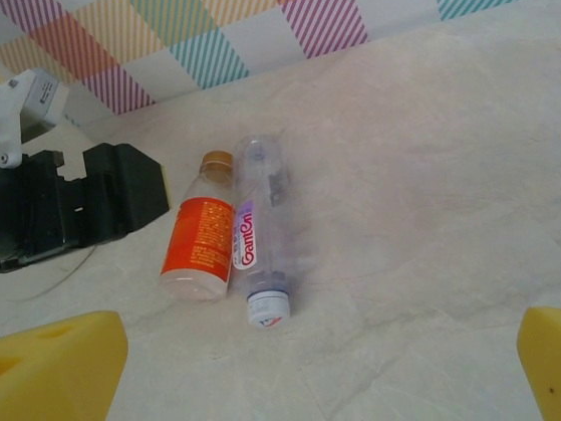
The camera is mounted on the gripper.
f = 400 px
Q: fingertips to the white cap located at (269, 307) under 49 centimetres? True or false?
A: True
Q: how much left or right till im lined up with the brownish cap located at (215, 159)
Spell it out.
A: Left eleven centimetres
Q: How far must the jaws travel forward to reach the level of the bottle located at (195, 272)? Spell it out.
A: Nineteen centimetres
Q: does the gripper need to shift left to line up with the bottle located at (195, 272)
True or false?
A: True
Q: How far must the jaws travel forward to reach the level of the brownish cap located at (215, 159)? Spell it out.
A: Thirty-two centimetres
